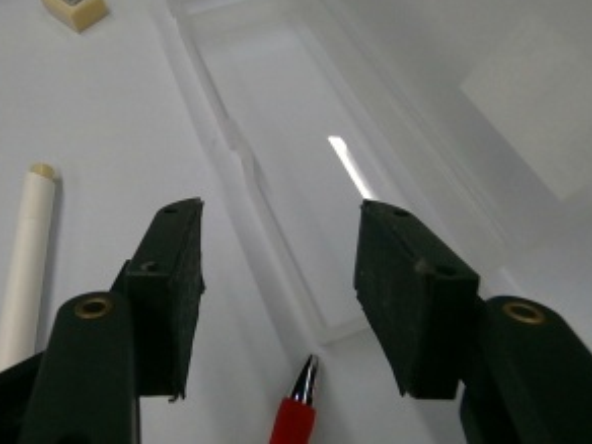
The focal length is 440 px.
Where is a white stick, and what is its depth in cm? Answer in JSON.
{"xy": [17, 329], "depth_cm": 15.6}
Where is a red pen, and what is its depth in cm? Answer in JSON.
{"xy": [294, 418], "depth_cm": 13.2}
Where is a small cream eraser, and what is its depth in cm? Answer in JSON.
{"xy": [74, 3], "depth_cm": 24.2}
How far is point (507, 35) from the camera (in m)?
0.145
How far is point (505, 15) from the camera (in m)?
0.145
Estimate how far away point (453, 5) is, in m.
0.162
